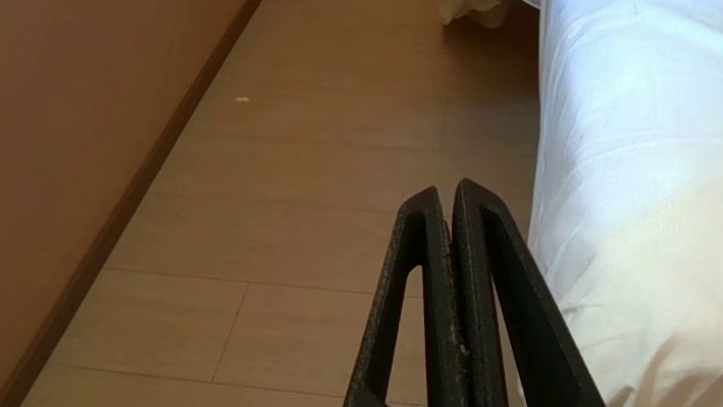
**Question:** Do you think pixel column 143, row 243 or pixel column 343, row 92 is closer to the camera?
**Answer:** pixel column 143, row 243

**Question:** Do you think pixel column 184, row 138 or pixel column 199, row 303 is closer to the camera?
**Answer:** pixel column 199, row 303

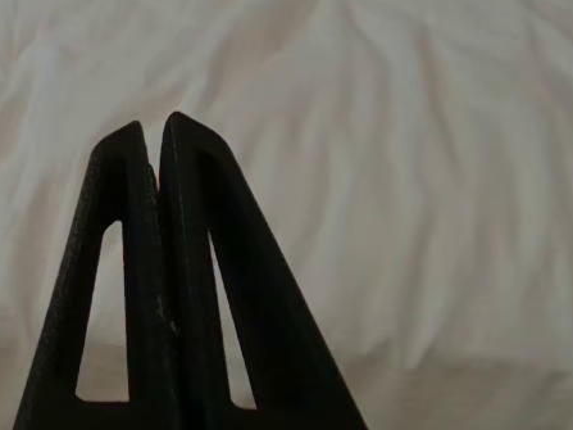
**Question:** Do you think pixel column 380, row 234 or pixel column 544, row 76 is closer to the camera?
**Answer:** pixel column 380, row 234

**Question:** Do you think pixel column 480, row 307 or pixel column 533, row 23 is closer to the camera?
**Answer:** pixel column 480, row 307

